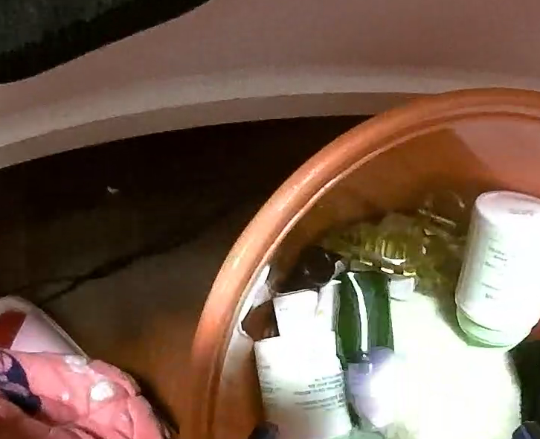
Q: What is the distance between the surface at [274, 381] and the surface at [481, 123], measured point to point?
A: The direct distance between the surface at [274, 381] and the surface at [481, 123] works out to 162 mm.
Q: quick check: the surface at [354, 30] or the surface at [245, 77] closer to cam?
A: In this photo, of the surface at [354, 30] and the surface at [245, 77], the one closer to the camera is the surface at [354, 30].
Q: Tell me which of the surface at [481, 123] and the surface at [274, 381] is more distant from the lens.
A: Between the surface at [481, 123] and the surface at [274, 381], the one lying at greater depth is the surface at [274, 381].
